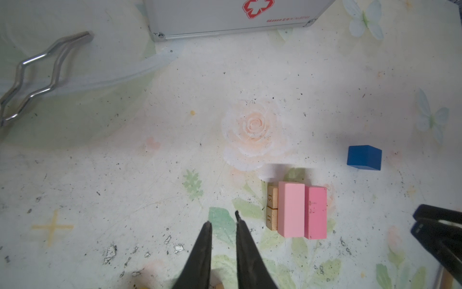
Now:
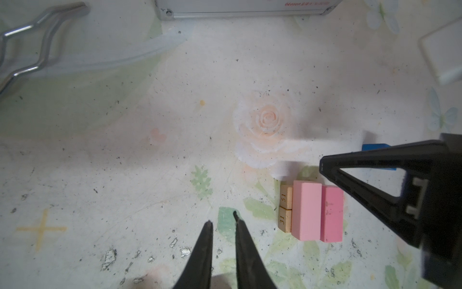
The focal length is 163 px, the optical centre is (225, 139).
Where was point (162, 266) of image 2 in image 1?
[157, 261]
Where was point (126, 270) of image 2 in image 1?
[125, 264]
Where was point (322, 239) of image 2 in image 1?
[306, 236]
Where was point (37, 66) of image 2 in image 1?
[49, 88]
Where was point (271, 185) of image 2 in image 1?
[258, 186]
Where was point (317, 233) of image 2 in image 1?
[301, 231]
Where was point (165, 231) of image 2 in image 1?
[160, 229]
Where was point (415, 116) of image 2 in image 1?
[403, 118]
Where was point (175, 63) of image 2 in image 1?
[167, 79]
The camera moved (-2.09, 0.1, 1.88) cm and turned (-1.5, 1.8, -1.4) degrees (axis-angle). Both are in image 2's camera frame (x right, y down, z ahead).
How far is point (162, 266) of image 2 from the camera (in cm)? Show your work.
Match in image 1: (157, 261)
Lens distortion: small, but non-square pixels can throw off triangulation
Depth by eye ≈ 16.4 cm
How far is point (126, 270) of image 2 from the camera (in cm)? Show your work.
Match in image 1: (125, 264)
Lens distortion: small, but non-square pixels can throw off triangulation
Depth by eye ≈ 15.5 cm
